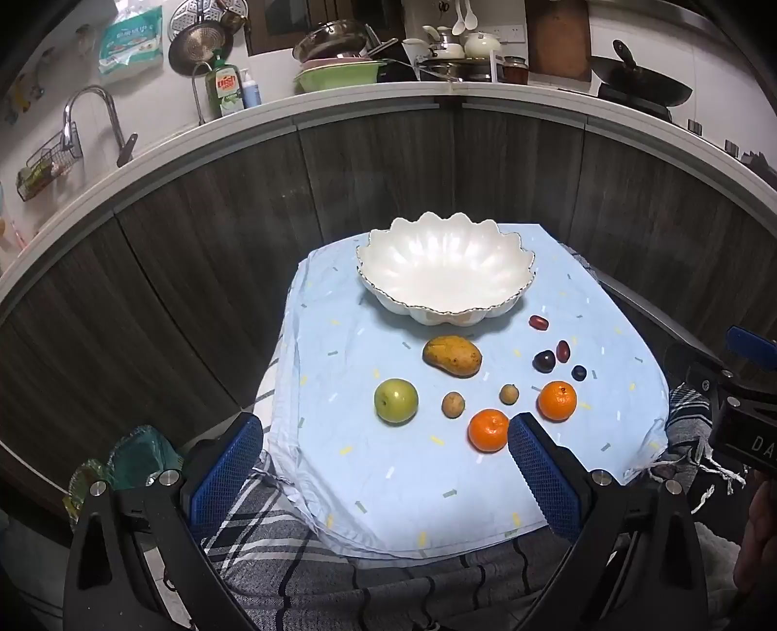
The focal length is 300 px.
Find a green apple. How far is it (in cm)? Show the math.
Location: (396, 401)
Edge pixels: (396, 378), (396, 425)
Span in the image = 425 − 378 = 47 px
True span ≈ 5.1 cm
Depth = focal length × true span / span in the image = 300 × 5.1 / 47 = 32.6 cm
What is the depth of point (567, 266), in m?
0.49
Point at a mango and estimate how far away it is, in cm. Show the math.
Location: (451, 357)
Edge pixels: (445, 371), (462, 337)
Span in the image = √((462 − 445)² + (371 − 337)²) = 38 px
True span ≈ 4.7 cm
Depth = focal length × true span / span in the image = 300 × 4.7 / 38 = 37.1 cm
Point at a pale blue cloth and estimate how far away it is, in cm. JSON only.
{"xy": [389, 485], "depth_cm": 27.2}
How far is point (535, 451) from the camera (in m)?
0.08
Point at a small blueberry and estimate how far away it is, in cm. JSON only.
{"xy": [578, 373], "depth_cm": 32.5}
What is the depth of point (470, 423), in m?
0.29
